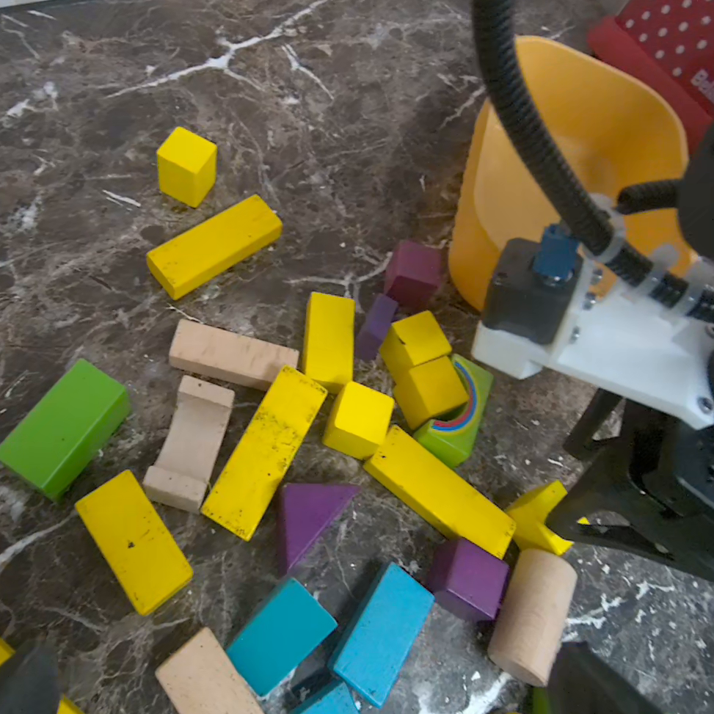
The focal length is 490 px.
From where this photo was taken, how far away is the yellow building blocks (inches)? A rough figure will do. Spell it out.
eleven inches
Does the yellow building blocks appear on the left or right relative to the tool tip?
left
